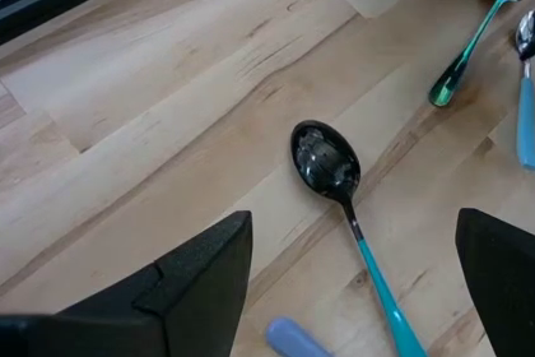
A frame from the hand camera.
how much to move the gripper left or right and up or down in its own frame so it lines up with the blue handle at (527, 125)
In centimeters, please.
Right: 15.7 cm, then down: 3.5 cm.
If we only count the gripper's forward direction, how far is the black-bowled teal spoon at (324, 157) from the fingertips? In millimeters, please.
165 mm.
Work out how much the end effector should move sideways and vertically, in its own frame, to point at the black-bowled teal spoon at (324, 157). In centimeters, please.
Left: 0.7 cm, then down: 4.2 cm.
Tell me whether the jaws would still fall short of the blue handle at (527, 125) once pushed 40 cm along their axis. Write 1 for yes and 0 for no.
0
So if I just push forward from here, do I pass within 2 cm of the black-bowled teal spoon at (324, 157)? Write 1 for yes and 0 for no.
0
